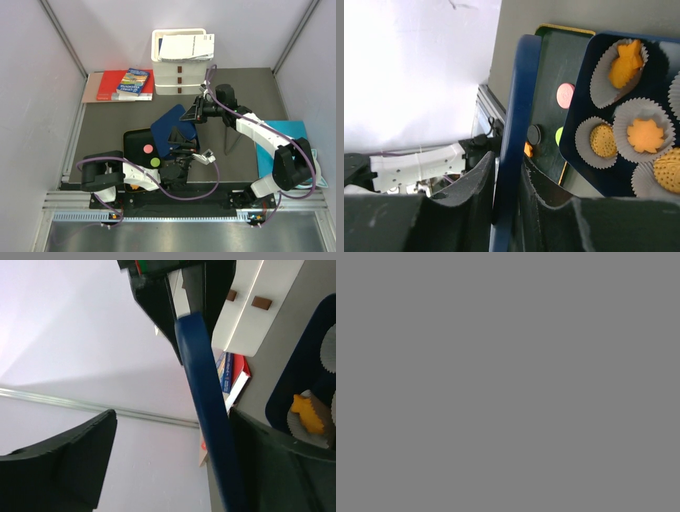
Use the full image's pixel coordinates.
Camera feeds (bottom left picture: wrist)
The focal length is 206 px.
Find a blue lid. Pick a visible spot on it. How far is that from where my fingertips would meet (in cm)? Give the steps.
Where the fingertips would meet: at (171, 412), depth ≈ 14.9 cm
Blue lid: at (202, 396), depth ≈ 8.7 cm
Forward = object depth − fingertip depth = 8.7 − 14.9 = -6.2 cm
Right of the fingertips ≈ 1.2 cm
Down from the fingertips ≈ -1.5 cm
Straight-line distance = √(forward² + right² + down²) = √((-6.2)² + 1.2² + (-1.5)²) = 6.5 cm
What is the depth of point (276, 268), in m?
0.392
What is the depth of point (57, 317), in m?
0.693
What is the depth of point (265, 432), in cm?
9.3
